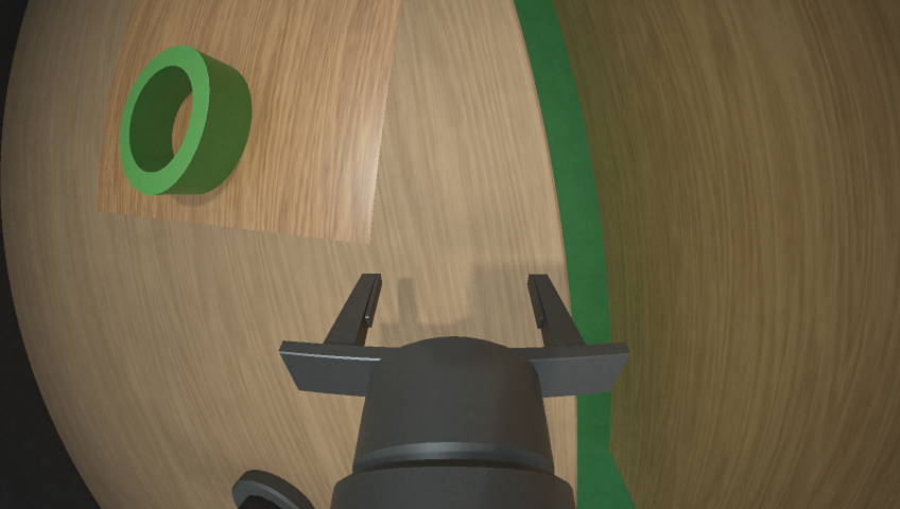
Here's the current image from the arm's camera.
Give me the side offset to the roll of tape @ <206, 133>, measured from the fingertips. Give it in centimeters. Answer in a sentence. Lining my fingers up with the roll of tape @ <206, 133> takes a sideways move of 15.2 cm left.
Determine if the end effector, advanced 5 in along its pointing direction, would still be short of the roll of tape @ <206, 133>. no
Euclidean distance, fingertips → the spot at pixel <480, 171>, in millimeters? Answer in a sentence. The separation between the fingertips and the spot at pixel <480, 171> measures 78 mm.
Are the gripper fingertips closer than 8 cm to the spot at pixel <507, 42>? no
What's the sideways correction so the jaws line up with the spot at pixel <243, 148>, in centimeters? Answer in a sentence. The lateral offset of the spot at pixel <243, 148> from the gripper fingertips is 15.1 cm left.
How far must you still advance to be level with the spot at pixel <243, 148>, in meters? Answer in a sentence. The forward offset of the spot at pixel <243, 148> from the gripper's fingertips along the approach axis is 0.093 m.
